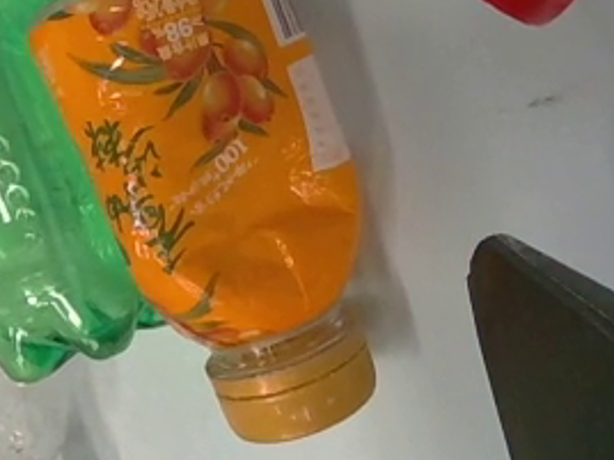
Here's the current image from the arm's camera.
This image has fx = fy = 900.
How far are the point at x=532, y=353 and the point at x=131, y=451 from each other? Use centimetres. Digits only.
21.1

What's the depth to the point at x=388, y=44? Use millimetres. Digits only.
214

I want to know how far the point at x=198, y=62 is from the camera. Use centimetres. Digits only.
18.4

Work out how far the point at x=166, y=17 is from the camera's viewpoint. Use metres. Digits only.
0.180

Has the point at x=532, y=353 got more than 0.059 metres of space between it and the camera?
Yes

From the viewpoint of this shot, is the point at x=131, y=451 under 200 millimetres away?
No

